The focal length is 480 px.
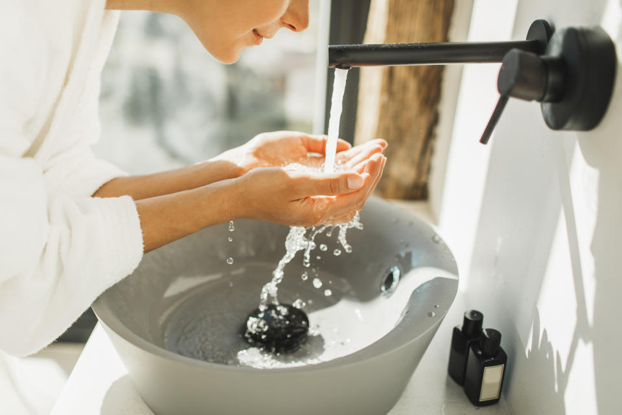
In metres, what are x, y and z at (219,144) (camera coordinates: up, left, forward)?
(0.34, 0.49, 2.59)

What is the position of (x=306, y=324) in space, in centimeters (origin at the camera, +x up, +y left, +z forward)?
(-20, 1, 80)

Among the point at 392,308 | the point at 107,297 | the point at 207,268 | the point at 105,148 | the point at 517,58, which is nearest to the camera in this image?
the point at 517,58

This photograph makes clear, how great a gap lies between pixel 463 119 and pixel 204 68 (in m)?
1.58

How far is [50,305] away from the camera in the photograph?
63cm

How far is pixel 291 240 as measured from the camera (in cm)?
93

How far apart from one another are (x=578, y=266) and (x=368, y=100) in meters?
0.87

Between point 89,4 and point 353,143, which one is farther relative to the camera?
point 353,143

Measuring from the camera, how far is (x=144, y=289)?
79 centimetres

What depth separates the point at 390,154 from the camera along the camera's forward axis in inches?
53.5

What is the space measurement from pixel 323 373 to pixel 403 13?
968 mm

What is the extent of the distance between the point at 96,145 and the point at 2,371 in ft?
5.56

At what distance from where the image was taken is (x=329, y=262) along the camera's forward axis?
37.6 inches

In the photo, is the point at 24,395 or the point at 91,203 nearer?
the point at 91,203

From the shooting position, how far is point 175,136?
254 centimetres

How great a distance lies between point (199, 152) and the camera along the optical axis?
2600 mm

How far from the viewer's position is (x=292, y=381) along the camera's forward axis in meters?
0.52

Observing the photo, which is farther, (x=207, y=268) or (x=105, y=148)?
(x=105, y=148)

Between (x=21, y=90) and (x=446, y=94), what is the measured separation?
982 mm

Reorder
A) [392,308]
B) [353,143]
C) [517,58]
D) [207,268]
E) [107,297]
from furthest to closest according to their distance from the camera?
1. [353,143]
2. [207,268]
3. [392,308]
4. [107,297]
5. [517,58]

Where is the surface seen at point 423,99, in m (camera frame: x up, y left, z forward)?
(0.29, -0.30, 1.30)

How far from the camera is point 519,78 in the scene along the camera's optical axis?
1.55 feet

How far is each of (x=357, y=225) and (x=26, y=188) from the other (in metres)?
0.56
